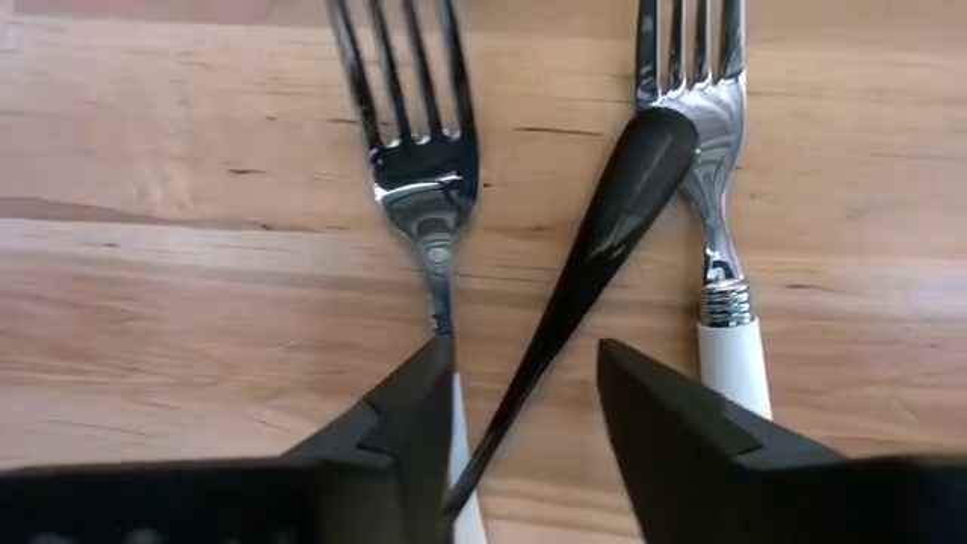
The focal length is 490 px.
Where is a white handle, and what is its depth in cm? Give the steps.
Pixel: (730, 345)
Opposite edges: (701, 375), (765, 368)
Size in pixels = √((765 − 701)² + (375 − 368)²) = 64 px
Real size ≈ 1.4 cm
Depth = focal length × real size / size in pixels = 490 × 1.4 / 64 = 10.7 cm
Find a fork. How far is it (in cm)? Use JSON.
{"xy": [703, 92], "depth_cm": 10.4}
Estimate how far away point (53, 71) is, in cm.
11.1
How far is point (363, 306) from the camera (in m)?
0.12
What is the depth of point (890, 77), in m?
0.11
